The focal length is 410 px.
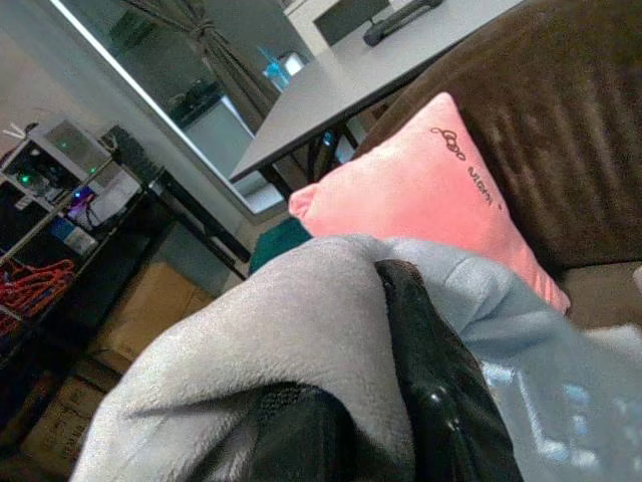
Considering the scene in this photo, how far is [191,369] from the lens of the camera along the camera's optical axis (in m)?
0.064

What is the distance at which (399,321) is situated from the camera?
0.070 m

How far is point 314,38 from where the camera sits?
1335 millimetres

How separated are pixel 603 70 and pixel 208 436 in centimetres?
62.8

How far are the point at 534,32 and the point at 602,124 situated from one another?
6.12 inches

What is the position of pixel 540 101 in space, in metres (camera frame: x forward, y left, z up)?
(0.560, -0.300, 0.189)

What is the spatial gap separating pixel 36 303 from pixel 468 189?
127.8 centimetres

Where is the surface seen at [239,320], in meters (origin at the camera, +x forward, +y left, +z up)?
(0.065, 0.013, -0.013)

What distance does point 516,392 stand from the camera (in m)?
0.108

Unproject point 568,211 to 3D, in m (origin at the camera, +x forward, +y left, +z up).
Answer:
(0.593, -0.359, 0.040)

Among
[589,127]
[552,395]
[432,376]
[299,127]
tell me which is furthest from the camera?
[299,127]

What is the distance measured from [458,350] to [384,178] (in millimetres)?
479

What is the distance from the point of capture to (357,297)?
0.229 ft

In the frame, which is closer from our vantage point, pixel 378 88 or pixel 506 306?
pixel 506 306

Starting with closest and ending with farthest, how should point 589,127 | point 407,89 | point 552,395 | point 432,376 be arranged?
point 432,376, point 552,395, point 589,127, point 407,89

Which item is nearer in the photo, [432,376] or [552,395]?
[432,376]

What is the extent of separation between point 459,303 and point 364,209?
1.417ft

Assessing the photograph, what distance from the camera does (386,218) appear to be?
52.6 centimetres

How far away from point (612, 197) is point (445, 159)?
0.241 m

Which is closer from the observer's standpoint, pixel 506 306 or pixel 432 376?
pixel 432 376

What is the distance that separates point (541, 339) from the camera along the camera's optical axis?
0.112 meters

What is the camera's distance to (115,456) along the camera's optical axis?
68 mm

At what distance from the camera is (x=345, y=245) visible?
90 millimetres
